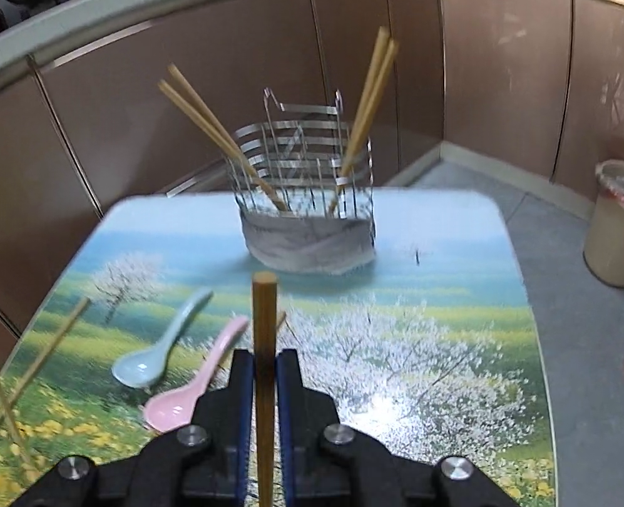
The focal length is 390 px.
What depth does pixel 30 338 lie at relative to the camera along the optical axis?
388 millimetres

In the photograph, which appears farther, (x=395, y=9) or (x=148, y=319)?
(x=395, y=9)

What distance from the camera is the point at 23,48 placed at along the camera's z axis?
0.369m

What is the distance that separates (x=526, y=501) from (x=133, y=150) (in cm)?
69.8

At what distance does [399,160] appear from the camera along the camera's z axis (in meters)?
1.202

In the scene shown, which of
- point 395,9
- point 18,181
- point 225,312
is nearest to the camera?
point 225,312

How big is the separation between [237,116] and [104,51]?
295mm

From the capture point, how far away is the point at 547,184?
44.58 inches

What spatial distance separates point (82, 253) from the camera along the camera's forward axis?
0.506 metres

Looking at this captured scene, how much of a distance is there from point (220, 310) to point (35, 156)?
0.387 metres

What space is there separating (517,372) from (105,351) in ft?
1.379

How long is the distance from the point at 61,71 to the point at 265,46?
393 mm

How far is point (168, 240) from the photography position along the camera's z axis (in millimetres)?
503

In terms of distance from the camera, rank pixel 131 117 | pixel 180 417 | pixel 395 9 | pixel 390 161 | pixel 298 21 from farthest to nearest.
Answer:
pixel 390 161, pixel 395 9, pixel 298 21, pixel 131 117, pixel 180 417

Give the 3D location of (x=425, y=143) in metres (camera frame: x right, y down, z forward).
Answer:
(0.410, -0.385, 1.285)

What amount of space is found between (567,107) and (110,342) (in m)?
1.276

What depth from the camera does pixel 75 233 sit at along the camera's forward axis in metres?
0.564

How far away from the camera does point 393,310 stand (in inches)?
14.81

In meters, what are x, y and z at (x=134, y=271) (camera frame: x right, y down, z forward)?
(-0.230, 0.023, 0.463)

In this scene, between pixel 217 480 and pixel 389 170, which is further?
pixel 389 170

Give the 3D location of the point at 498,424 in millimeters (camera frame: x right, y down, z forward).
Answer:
(160, 140, 272)

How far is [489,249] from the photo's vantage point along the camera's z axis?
1.378 ft

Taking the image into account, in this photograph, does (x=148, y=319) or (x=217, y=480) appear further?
(x=148, y=319)
